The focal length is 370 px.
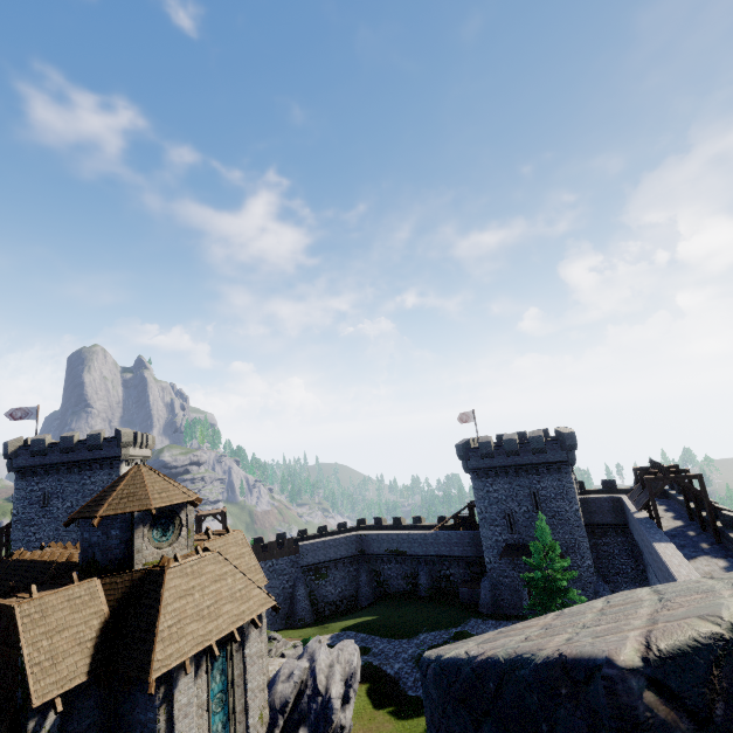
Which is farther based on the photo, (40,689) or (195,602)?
(195,602)

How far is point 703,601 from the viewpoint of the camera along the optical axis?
44.5 inches

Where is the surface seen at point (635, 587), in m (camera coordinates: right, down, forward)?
(25.52, 21.07, 35.54)

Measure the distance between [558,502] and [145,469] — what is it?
118ft

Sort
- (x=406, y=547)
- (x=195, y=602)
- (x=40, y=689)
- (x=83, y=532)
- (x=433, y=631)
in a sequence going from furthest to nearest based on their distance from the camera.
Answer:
(x=406, y=547) → (x=433, y=631) → (x=83, y=532) → (x=195, y=602) → (x=40, y=689)

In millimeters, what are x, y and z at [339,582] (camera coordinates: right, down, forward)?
(-3473, 28129, 48166)

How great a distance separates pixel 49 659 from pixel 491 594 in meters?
36.6

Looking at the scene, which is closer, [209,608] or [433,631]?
[209,608]

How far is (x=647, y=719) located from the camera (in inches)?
31.2

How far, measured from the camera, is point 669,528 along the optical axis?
2780 centimetres

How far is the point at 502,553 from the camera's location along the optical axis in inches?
1502

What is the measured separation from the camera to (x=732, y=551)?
872 inches

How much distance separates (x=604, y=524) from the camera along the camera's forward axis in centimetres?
3688

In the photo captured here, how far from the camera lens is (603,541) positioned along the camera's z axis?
37143 millimetres

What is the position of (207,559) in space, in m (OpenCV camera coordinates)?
(-8.30, 10.14, 19.41)

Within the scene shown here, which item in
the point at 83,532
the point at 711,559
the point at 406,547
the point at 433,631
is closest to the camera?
the point at 83,532

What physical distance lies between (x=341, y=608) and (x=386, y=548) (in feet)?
30.9

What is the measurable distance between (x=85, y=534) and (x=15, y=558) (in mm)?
12503

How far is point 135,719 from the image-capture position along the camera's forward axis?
15.1 metres

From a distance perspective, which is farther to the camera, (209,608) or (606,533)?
(606,533)

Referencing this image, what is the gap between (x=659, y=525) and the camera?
977 inches

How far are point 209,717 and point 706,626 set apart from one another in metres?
22.7

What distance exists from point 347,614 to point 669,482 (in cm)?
3784
